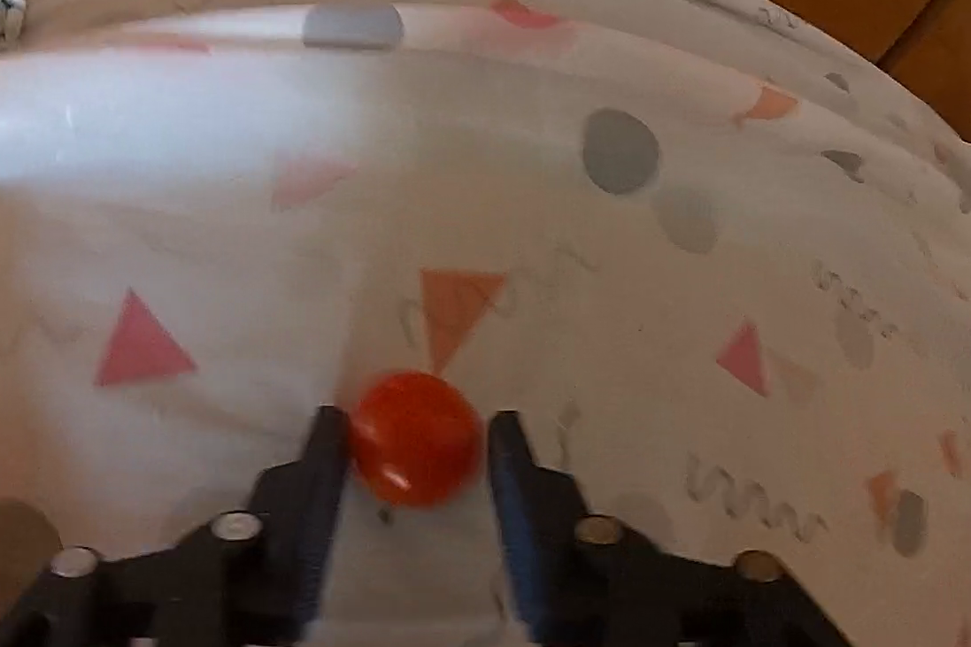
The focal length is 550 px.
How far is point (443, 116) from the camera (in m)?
0.162
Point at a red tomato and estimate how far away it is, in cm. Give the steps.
Pixel: (416, 438)
Edge pixels: (350, 439), (481, 439)
Span in the image = 481 − 350 = 131 px
Real span ≈ 2.7 cm
Depth = focal length × real span ÷ span in the image = 550 × 2.7 ÷ 131 = 11.3 cm
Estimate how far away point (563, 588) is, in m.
0.066
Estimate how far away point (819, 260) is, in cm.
18.9
